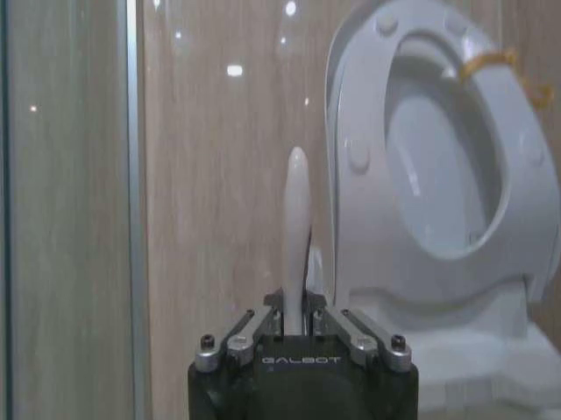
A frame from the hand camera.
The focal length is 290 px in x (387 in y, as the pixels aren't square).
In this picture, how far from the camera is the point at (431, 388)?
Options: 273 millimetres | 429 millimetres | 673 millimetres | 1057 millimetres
429 millimetres
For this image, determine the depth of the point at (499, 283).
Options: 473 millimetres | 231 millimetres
473 millimetres
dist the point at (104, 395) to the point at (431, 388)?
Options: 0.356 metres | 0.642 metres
0.642 metres
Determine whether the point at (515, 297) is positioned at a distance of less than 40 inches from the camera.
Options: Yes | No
Yes
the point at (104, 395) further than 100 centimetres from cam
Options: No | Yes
No
